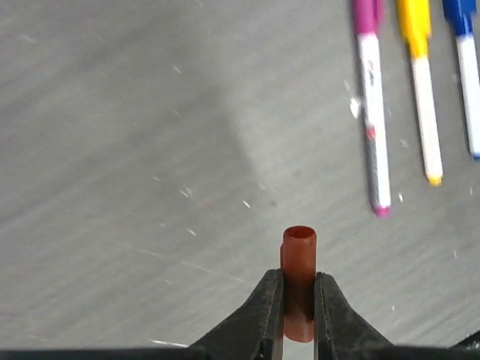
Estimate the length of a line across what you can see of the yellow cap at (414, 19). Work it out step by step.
True span ~ 1.5 cm
Edge pixels: (400, 21), (430, 18)
Span in the image = sqrt((430 - 400)**2 + (21 - 18)**2) = 30 px
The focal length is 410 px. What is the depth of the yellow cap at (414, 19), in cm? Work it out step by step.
Depth = focal length * true span / span in the image = 410 * 1.5 / 30 = 20.5 cm
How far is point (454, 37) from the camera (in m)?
0.229
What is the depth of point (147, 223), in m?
0.223
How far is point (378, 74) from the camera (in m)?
0.218
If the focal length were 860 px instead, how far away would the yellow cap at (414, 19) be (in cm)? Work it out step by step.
Depth = focal length * true span / span in the image = 860 * 1.5 / 30 = 43.0 cm
